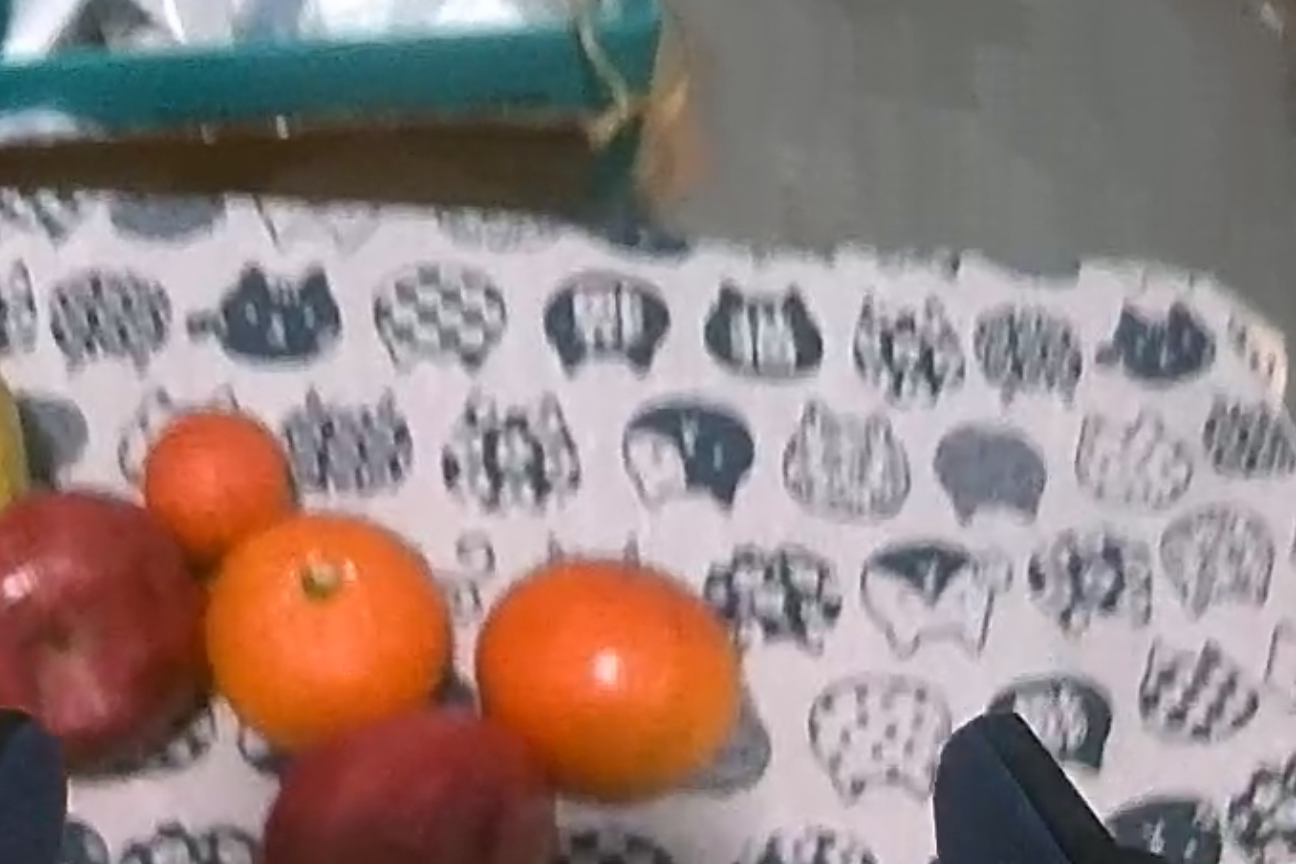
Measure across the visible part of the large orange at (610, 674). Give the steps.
Physical size ≈ 6.2 cm
Opposite edges: (522, 581), (698, 767)
Size in pixels = sqrt((698 - 522)^2 + (767 - 581)^2) = 256 px
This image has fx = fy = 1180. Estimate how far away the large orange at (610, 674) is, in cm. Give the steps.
Distance = focal length * physical size / size in pixels = 1180 * 6.2 / 256 = 28.6 cm
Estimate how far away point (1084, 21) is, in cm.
123.9
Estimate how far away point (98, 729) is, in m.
0.26
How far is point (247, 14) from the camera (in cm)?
54.2
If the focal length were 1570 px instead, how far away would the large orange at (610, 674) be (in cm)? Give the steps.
Distance = focal length * physical size / size in pixels = 1570 * 6.2 / 256 = 38.0 cm
